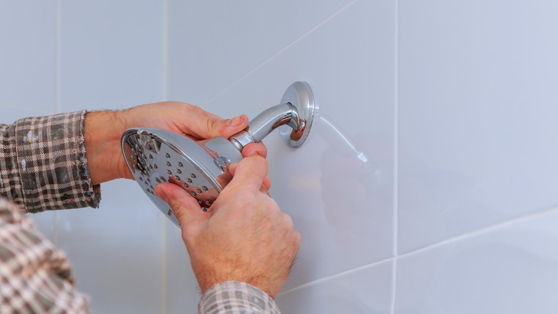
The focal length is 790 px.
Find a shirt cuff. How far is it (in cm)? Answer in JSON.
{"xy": [54, 163], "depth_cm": 87.8}
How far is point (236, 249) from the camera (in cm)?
69.7
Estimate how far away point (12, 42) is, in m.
1.043
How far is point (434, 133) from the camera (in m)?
0.693
